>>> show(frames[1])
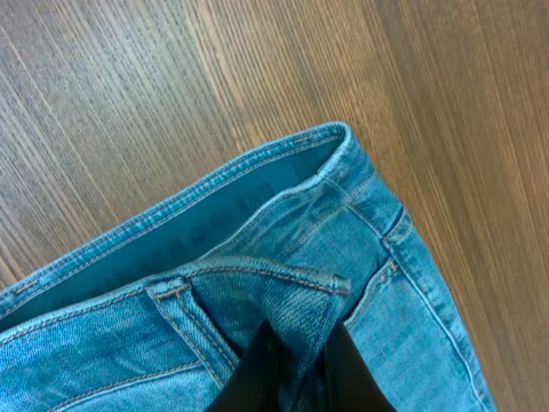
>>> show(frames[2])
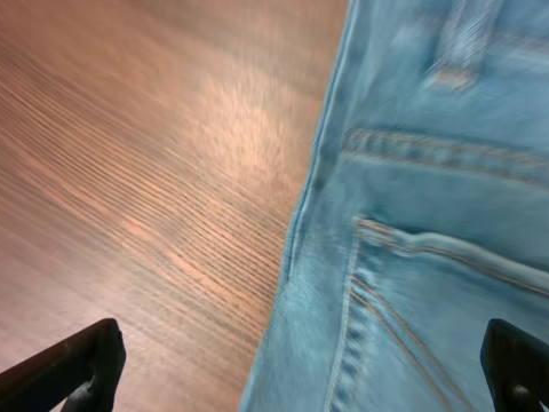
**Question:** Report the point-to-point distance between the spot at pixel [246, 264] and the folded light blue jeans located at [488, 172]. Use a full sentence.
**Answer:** Going straight from the spot at pixel [246, 264] to the folded light blue jeans located at [488, 172] covers 5.1 inches.

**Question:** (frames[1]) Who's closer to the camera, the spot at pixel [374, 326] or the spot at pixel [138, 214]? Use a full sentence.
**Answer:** Of the spot at pixel [374, 326] and the spot at pixel [138, 214], the camera is closer to the spot at pixel [138, 214].

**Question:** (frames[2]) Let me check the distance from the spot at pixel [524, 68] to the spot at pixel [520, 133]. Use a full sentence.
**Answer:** The straight-line distance between the spot at pixel [524, 68] and the spot at pixel [520, 133] is 1.2 inches.

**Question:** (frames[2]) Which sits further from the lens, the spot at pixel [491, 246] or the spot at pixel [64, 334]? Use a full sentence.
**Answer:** Of the spot at pixel [64, 334] and the spot at pixel [491, 246], the more remote from the camera is the spot at pixel [64, 334].

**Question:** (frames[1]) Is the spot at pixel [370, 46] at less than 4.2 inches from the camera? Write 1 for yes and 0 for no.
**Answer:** 0

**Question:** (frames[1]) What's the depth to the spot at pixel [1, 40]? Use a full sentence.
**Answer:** From where the picture was taken, the spot at pixel [1, 40] is about 6.8 inches away.

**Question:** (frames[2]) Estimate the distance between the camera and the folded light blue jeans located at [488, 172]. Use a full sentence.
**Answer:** The folded light blue jeans located at [488, 172] sit 6.7 inches from the camera.

